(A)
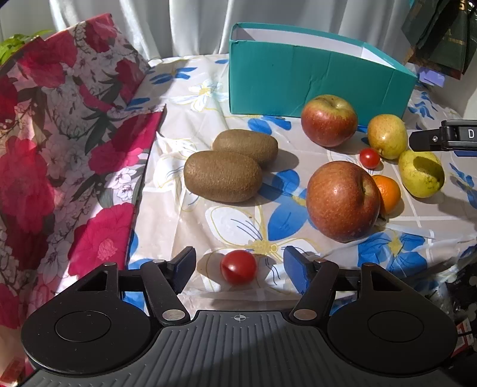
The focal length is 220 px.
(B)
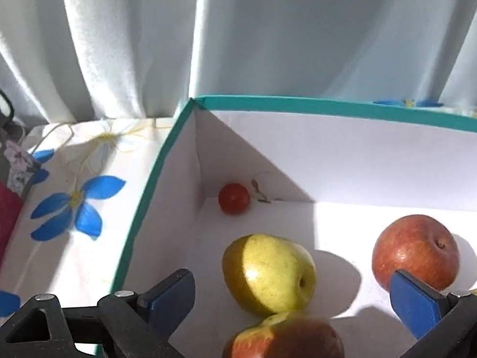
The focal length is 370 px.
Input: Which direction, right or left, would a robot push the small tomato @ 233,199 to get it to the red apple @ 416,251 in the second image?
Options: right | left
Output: right
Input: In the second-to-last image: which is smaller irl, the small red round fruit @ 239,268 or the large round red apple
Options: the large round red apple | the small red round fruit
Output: the small red round fruit
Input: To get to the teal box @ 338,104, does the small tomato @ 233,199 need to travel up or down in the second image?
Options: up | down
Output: up
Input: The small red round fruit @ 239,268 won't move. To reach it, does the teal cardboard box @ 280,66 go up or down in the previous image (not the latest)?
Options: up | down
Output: down
